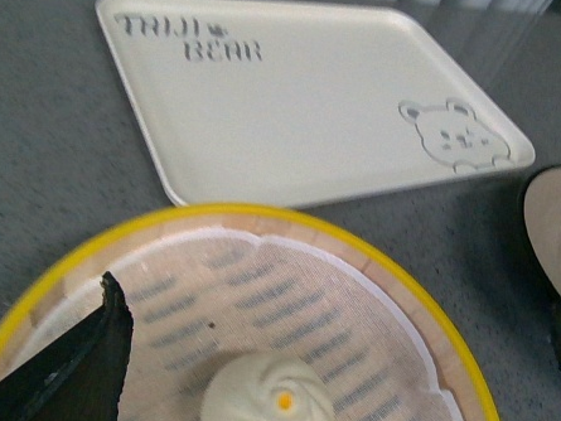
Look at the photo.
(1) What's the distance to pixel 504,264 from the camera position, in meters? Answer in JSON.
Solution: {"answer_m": 0.387}
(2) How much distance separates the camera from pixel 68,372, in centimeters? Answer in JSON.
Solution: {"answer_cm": 7.6}
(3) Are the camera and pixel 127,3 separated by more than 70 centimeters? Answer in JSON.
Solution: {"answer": false}
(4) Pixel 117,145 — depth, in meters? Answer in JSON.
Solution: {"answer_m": 0.348}
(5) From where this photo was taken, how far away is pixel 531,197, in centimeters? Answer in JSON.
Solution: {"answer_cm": 38.0}
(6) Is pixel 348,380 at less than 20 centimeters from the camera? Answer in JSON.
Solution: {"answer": false}
